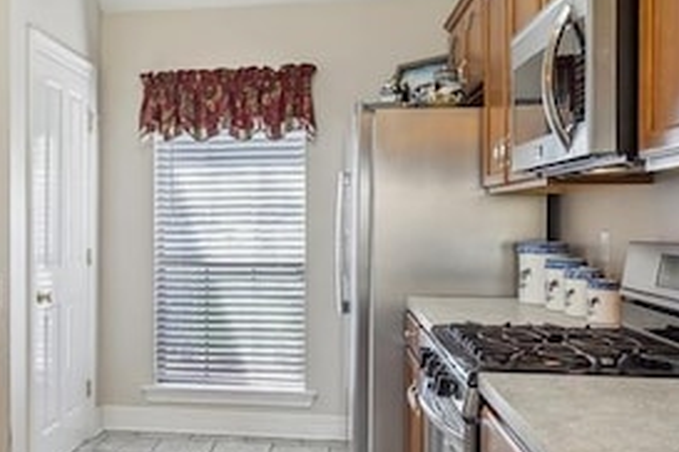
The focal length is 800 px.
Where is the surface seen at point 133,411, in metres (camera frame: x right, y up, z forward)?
(-1.24, -1.11, 4.68)

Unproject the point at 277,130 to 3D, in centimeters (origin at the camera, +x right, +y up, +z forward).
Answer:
(-37, 55, 460)

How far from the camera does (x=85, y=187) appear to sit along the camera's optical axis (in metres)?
4.33

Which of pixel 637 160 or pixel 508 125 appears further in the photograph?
pixel 508 125

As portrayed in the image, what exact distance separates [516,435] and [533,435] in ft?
0.61

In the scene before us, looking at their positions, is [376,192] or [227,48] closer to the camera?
[376,192]

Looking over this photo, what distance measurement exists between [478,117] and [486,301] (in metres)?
0.80

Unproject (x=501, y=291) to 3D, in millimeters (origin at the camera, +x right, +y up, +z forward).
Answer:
(665, -278, 3626)

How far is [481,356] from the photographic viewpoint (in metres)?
2.07

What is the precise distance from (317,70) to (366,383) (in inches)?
74.4

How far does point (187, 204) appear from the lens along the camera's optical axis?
4.71m

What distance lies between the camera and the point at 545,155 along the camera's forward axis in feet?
7.85

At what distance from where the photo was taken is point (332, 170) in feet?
15.4

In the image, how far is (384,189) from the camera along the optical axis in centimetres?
359

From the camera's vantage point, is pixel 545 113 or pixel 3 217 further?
pixel 3 217

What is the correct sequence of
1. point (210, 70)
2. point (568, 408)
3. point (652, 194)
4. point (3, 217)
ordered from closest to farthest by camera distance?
point (568, 408) → point (652, 194) → point (3, 217) → point (210, 70)

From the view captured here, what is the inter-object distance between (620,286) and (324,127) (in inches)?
91.1

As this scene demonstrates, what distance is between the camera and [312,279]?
4.73 m

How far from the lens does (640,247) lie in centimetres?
256

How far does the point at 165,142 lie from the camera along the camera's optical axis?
4.67 metres

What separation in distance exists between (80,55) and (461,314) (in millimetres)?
2521

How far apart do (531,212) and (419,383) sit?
3.70 ft

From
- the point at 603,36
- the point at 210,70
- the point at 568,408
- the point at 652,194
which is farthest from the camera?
the point at 210,70
